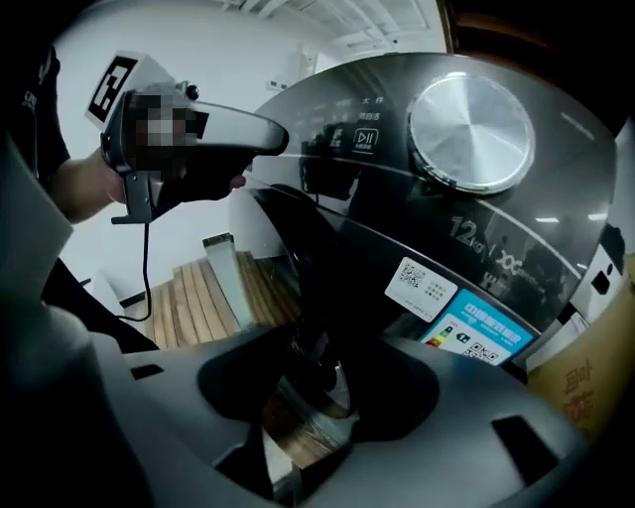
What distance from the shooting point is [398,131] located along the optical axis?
0.065 metres

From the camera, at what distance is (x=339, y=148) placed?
0.098m

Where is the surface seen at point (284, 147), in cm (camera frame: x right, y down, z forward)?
(-2.7, -8.6, 10.2)

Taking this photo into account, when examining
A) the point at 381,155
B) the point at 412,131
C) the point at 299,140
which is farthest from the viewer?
the point at 299,140

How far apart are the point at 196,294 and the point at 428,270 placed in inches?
49.95

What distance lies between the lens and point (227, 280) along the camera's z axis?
1032 mm

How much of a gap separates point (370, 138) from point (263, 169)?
176 millimetres

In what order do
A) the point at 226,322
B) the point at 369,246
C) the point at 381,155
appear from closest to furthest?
the point at 381,155 → the point at 369,246 → the point at 226,322

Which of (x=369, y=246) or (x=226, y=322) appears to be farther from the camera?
(x=226, y=322)

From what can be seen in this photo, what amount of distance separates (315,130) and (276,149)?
0.042m

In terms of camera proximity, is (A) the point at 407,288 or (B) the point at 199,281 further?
(B) the point at 199,281

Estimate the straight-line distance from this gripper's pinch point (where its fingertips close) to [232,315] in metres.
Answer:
0.945

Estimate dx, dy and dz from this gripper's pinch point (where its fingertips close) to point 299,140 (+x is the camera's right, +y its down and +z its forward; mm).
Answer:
(-12, -166, 19)

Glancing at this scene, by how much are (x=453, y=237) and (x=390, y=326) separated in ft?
0.301

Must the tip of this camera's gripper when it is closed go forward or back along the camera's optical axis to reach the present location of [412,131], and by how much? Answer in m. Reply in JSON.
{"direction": "back", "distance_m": 0.050}

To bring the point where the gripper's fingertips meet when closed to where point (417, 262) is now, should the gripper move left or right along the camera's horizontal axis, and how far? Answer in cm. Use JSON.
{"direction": "right", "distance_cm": 6.7}

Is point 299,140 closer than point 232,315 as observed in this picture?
Yes

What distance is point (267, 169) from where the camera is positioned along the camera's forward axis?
0.625ft

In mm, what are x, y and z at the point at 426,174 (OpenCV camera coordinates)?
(56, -42, 63)

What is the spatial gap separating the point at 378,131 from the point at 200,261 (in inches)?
61.10

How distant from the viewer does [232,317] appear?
31.75 inches

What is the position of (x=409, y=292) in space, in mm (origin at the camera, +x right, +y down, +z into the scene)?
(60, 24, 89)

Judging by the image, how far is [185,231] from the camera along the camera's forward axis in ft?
3.360

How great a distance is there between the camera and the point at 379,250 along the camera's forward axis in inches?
3.91

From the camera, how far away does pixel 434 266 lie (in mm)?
74

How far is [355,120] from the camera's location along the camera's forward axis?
81 mm
